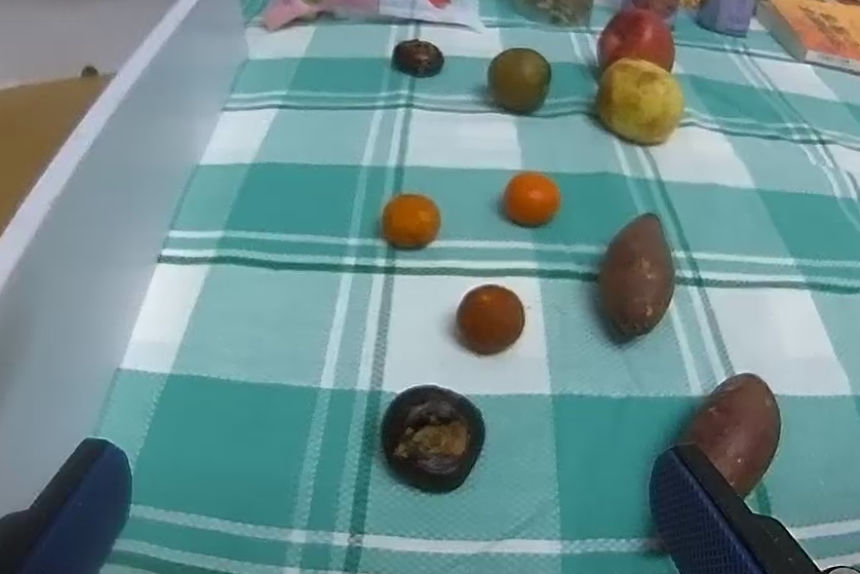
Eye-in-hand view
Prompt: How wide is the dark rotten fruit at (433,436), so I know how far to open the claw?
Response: approx. 41 mm

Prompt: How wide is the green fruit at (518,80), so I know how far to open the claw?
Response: approx. 46 mm

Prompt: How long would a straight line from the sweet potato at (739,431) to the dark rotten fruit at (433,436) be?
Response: approx. 122 mm

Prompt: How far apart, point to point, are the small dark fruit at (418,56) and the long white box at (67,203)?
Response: approx. 335 mm

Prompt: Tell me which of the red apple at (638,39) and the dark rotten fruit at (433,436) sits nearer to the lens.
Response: the dark rotten fruit

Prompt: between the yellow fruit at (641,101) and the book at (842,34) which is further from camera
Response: the book

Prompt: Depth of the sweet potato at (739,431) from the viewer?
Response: approx. 213 mm

